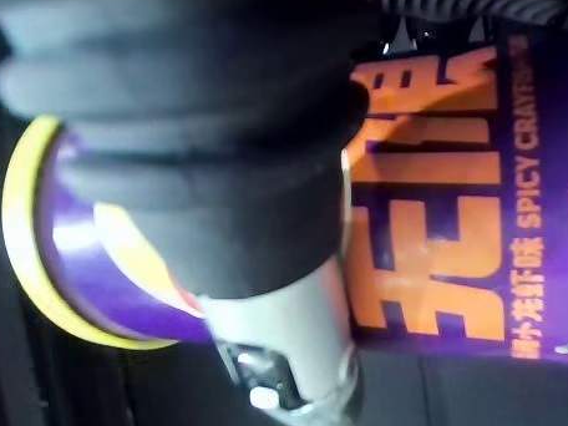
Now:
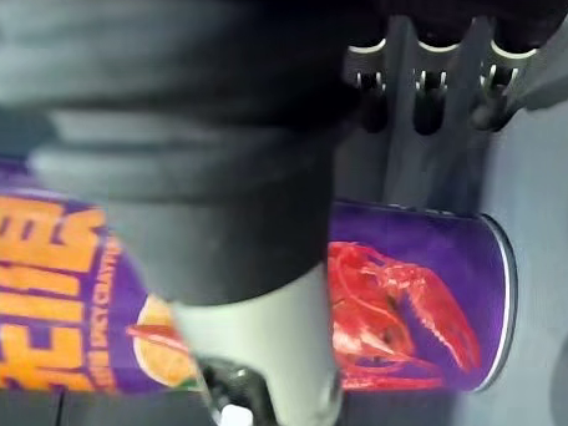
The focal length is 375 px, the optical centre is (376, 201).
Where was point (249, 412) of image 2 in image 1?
moved
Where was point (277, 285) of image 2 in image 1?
on the gripper
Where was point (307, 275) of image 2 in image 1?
on the gripper
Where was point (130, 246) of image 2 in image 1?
on the gripper
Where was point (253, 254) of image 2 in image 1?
on the gripper
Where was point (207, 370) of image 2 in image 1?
on the gripper
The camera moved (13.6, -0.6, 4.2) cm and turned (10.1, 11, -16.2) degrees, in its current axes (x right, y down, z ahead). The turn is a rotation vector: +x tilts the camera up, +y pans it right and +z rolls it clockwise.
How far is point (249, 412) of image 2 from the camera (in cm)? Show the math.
Same point in image 1: it moved, so can't triangulate
Depth ≈ 8.0 cm
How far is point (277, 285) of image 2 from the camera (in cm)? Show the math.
Same point in image 1: it moves with the camera, so can't triangulate
Depth ≈ 6.8 cm
